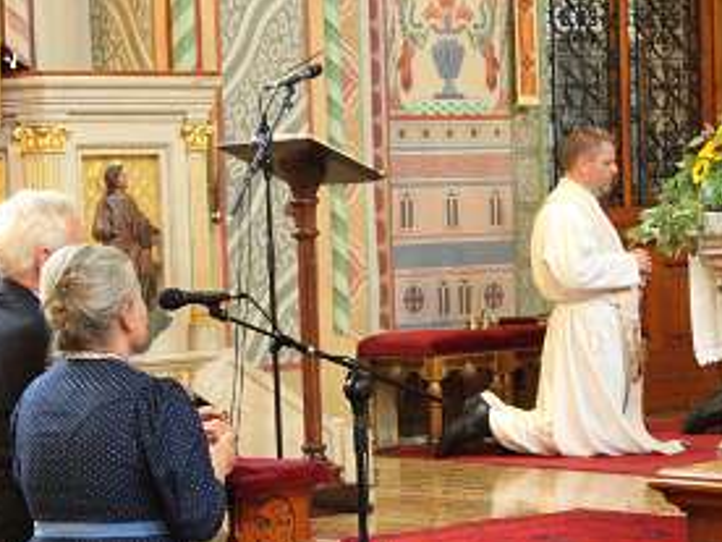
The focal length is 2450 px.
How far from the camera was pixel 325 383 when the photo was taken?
11373 mm

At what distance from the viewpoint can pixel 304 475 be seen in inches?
221

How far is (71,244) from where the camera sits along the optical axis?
18.2 ft

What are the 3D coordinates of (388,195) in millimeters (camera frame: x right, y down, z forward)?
(138, -383, 12412)

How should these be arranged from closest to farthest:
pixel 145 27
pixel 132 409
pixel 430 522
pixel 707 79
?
pixel 132 409 → pixel 430 522 → pixel 145 27 → pixel 707 79

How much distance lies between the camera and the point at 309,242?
8920 millimetres

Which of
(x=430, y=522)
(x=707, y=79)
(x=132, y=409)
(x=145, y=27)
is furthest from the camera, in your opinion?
(x=707, y=79)

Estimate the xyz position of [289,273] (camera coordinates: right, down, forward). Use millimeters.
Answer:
(-324, 12, 11016)

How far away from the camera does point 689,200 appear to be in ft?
28.5

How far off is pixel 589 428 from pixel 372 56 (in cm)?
233

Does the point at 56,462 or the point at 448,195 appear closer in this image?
the point at 56,462

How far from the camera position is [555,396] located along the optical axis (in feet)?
36.6

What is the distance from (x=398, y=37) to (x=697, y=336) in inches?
140

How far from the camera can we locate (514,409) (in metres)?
11.4

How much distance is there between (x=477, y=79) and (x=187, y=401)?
7.80 metres

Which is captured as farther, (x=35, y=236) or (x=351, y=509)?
(x=351, y=509)

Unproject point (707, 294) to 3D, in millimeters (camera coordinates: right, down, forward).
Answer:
(1311, 90, 9308)

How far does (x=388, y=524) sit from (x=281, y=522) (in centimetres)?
315

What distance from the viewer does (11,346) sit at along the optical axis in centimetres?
562

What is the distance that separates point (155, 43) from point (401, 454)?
7.66 ft

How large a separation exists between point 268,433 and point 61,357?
17.6ft

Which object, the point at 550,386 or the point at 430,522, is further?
the point at 550,386

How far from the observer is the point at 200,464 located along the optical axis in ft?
16.8
